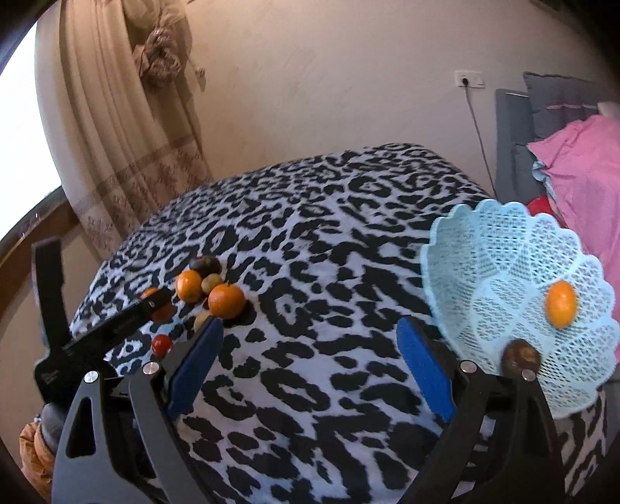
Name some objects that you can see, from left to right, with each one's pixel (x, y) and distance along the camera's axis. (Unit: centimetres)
- red cherry tomato: [161, 344]; 20.6 cm
- orange fruit: [164, 314]; 21.4 cm
- orange fruit: [188, 289]; 25.9 cm
- dark brown round fruit: [205, 265]; 28.6 cm
- small tan round fruit: [212, 280]; 26.5 cm
- orange fruit: [225, 301]; 22.5 cm

